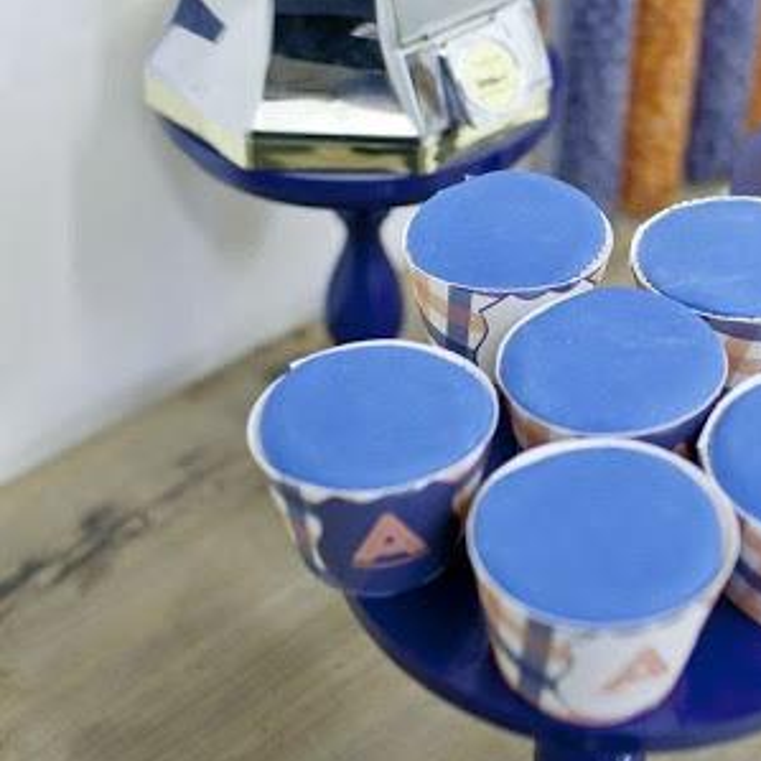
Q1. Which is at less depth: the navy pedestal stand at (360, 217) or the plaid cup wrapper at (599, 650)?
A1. the plaid cup wrapper

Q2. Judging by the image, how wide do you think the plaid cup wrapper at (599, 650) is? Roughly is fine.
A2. about 84 millimeters

